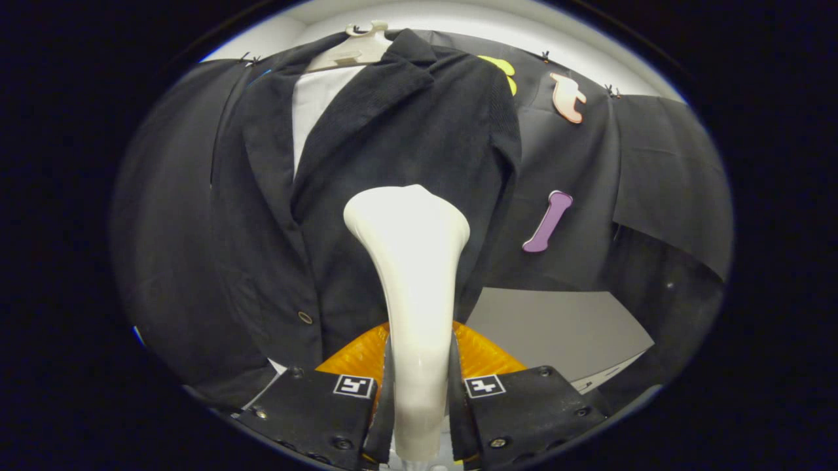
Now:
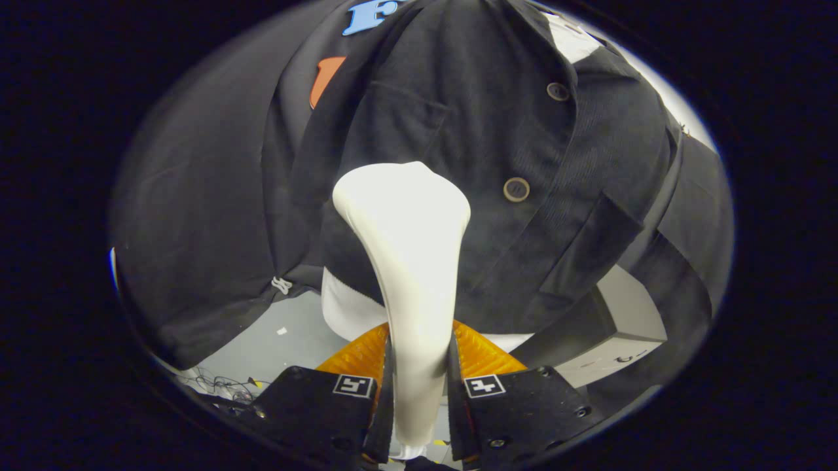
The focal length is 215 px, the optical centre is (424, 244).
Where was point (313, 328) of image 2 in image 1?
hidden
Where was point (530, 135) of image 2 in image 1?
[290, 278]
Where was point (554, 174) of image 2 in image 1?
[320, 298]
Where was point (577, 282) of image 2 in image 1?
hidden
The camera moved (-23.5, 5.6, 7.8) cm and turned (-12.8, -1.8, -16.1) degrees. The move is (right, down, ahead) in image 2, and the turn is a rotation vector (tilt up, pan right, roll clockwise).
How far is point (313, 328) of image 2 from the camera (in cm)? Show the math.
Same point in image 1: hidden, so can't triangulate
Estimated depth ≈ 99.1 cm
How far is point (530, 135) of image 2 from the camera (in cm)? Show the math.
Same point in image 1: (290, 278)
Lens distortion: too large to triangulate
Estimated depth ≈ 13.8 cm
